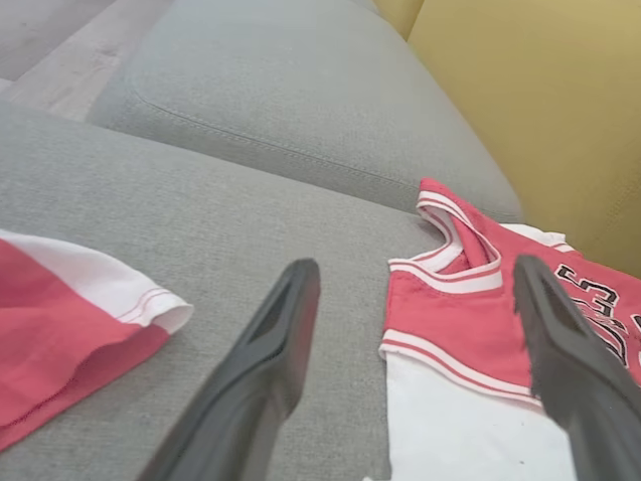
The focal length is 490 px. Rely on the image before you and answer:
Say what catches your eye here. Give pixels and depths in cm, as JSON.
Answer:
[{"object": "yellow backrest", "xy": [614, 108], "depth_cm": 60.7}]

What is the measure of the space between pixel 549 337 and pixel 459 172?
0.59 metres

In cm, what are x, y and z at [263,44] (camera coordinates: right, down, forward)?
(-7.9, -27.7, 71.3)

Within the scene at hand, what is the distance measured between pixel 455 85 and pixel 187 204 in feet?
3.02

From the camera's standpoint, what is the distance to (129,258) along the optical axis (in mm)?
270

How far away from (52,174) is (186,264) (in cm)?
10.5

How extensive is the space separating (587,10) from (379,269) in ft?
2.25

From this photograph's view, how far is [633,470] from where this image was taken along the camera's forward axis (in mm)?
55

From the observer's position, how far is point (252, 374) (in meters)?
0.08

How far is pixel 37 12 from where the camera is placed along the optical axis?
1452 millimetres

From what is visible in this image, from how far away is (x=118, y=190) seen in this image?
32.2 centimetres

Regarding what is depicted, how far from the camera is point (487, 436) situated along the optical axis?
22.6 cm

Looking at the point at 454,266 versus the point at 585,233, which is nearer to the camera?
the point at 454,266

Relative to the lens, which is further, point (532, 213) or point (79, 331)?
point (532, 213)

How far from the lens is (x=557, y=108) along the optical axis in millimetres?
722

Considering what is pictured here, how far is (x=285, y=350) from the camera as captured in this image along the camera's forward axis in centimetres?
8.4

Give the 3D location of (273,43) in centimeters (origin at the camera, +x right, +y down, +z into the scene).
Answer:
(-6.7, -28.5, 72.7)

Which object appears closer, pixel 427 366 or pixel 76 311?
pixel 76 311
